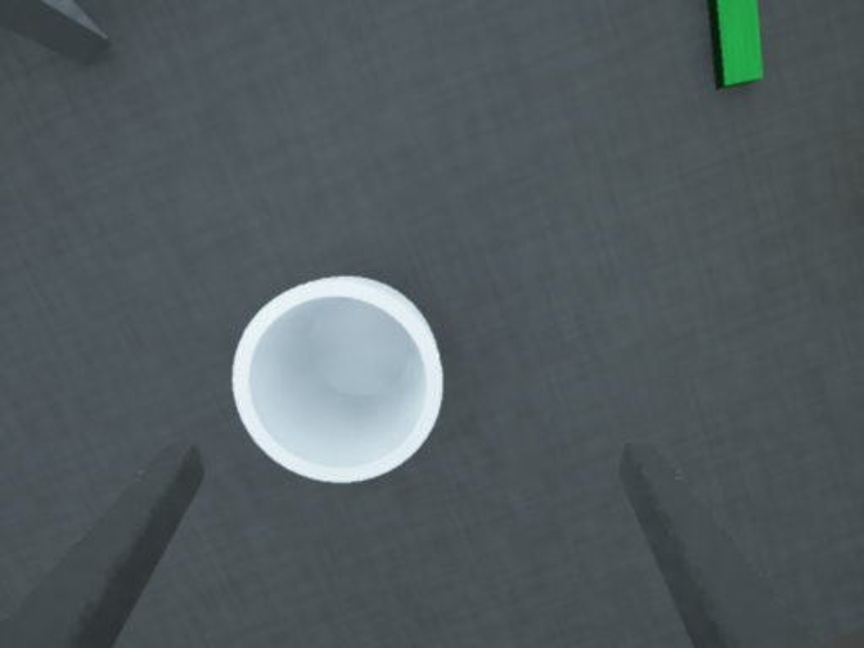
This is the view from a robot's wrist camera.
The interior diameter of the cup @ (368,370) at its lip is 5 centimetres.
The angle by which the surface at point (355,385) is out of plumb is 89°.
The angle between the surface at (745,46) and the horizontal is 0°.
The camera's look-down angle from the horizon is 80°.
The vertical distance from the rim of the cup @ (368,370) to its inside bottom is 5 centimetres.
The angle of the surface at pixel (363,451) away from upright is 2°.
